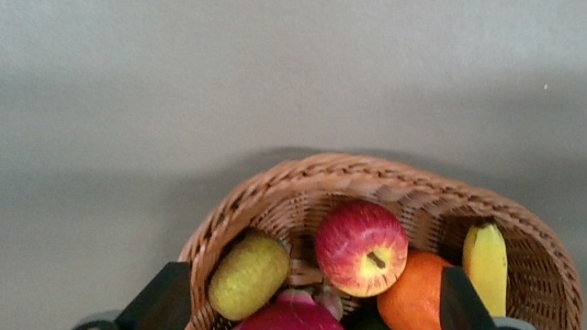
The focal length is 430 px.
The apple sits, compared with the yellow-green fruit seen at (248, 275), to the right in the photo.
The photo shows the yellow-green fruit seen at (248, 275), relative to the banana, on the left.
